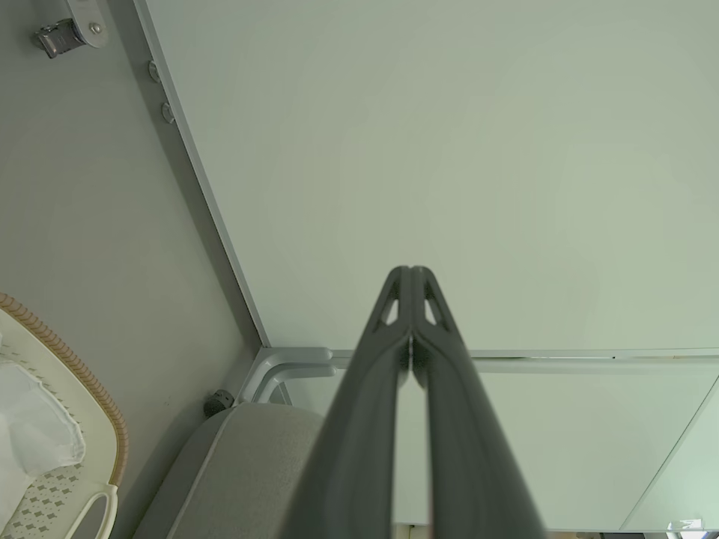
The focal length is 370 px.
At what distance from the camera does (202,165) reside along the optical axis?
751 mm

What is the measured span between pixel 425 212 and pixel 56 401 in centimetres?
61.3

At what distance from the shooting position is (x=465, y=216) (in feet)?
2.277

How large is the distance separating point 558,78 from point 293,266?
61.5 cm

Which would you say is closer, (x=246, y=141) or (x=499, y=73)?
(x=499, y=73)

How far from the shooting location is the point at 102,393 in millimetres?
433

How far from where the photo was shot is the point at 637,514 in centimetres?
107.8

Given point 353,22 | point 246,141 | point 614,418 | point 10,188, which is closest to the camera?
point 10,188

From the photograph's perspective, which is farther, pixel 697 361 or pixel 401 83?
pixel 697 361

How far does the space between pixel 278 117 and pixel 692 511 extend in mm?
1715

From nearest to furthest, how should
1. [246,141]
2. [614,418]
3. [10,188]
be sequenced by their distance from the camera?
[10,188], [246,141], [614,418]

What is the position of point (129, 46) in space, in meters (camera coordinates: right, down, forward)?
(-0.414, -0.405, 0.697)

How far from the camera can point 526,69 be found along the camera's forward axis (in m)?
0.545

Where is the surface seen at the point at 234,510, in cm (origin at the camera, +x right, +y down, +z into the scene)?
(-20.8, 40.5, 60.5)

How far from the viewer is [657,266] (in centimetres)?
65.0

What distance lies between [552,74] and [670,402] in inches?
33.57

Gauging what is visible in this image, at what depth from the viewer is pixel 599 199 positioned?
0.613 m

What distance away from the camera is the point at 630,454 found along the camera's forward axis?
3.049 ft

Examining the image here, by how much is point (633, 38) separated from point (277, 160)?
616 mm

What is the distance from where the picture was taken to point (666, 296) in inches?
26.60

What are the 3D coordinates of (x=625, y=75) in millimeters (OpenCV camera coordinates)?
(407, -301, 512)

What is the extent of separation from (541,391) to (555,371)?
7.3 centimetres

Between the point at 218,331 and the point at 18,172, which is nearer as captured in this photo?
the point at 18,172
